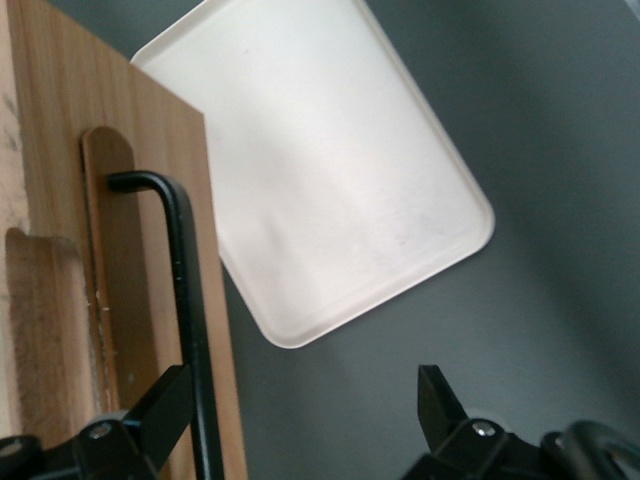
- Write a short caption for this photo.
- A robot gripper hovers near a wooden block with a handle, beside a pale tray on a grey surface.
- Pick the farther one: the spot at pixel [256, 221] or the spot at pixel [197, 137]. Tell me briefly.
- The spot at pixel [256, 221] is deeper.
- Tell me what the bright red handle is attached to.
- The handle is black, and it's attached to a wooden piece.
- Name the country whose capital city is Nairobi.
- Kenya
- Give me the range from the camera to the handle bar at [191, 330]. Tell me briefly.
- The depth is 178 mm.
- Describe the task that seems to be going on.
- The gripper seems to be reaching for the handle on the wooden object, perhaps to grasp or pull it.
